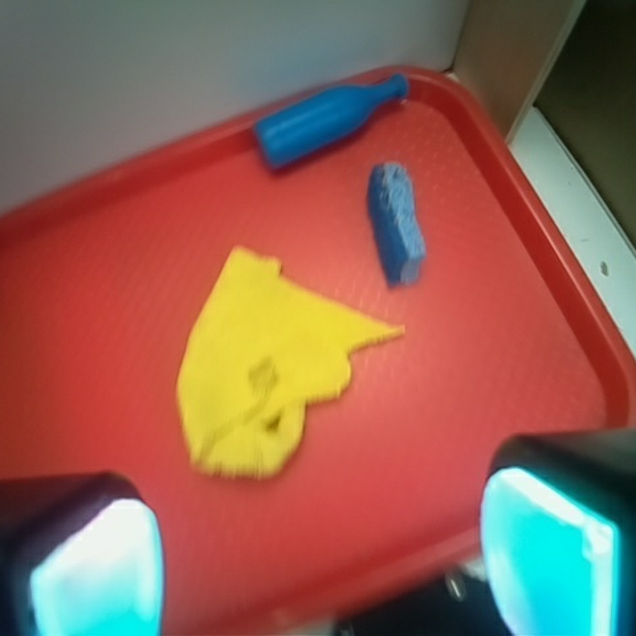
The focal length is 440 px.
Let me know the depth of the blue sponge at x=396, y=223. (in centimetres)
Roughly 25.7 cm.

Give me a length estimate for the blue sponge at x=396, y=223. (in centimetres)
Roughly 7.7 cm.

